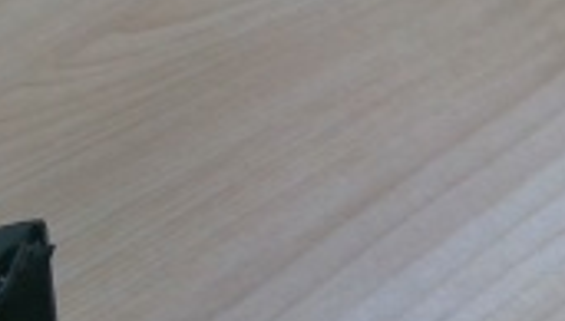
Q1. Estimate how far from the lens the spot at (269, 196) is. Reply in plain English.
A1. The depth is 21.0 cm.

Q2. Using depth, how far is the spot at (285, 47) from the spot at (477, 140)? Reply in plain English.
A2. Best guess: 6.8 cm.

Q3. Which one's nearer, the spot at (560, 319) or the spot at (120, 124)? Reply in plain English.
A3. Looks like the spot at (560, 319).

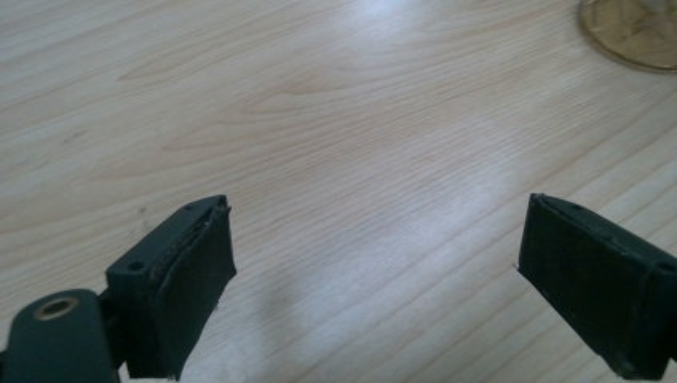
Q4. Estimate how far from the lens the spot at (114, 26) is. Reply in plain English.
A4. The depth is 20.0 cm.

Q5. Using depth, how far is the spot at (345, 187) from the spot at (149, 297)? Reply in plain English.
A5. Best guess: 9.8 cm.

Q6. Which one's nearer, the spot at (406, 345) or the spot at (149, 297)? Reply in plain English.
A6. Looks like the spot at (149, 297).

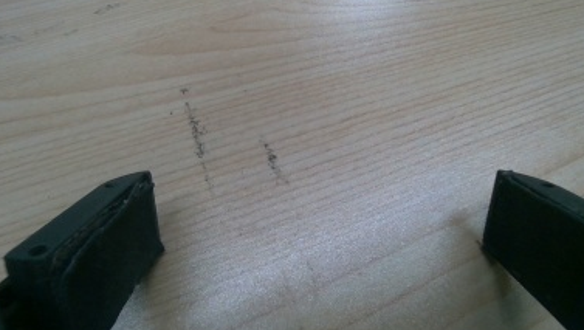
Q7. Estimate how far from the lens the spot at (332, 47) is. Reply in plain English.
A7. The depth is 13.0 cm.

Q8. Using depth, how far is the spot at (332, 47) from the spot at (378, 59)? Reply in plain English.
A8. Best guess: 1.8 cm.

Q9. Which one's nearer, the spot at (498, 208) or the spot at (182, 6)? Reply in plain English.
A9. Looks like the spot at (498, 208).

